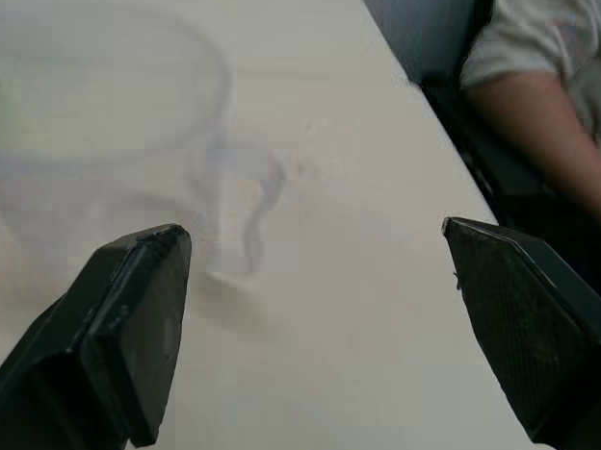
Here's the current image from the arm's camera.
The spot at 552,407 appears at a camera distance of 61mm.
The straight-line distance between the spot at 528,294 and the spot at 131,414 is 70mm.
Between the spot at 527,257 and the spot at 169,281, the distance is 68mm.
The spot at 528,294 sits 65mm from the camera.
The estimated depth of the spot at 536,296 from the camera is 63mm.
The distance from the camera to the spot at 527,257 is 66mm.
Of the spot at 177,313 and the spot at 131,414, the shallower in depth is the spot at 131,414.
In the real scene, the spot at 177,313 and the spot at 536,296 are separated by 71mm, point to point.
